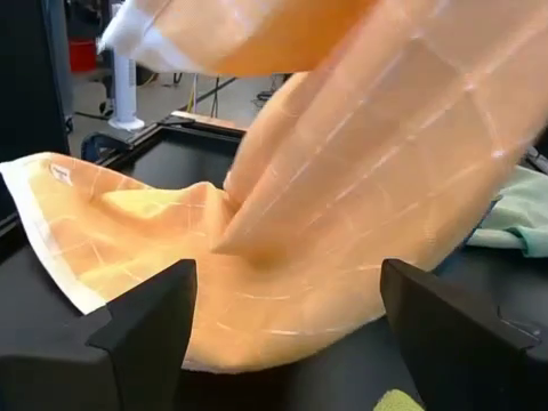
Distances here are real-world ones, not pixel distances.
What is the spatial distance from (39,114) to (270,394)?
174.8 centimetres

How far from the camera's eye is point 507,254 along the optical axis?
524 millimetres

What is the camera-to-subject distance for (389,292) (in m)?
0.10

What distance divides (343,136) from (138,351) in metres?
0.13

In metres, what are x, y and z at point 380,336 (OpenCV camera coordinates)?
(0.100, 0.123, 0.351)

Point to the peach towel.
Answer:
(346,195)

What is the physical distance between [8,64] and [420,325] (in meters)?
1.80

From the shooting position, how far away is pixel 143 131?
26.38 inches

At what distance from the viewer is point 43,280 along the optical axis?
34.2 cm

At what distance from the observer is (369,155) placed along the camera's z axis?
0.17 m

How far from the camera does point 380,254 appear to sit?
6.65 inches

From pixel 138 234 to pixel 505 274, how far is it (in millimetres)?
451

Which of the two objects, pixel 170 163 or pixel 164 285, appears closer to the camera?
pixel 164 285

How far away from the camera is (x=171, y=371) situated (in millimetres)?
83

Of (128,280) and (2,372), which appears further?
(128,280)

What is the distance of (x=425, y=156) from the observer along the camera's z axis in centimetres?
15.6

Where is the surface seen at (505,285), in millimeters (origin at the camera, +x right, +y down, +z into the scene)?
(279, 98, 457)

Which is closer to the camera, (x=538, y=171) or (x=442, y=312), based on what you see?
(x=442, y=312)
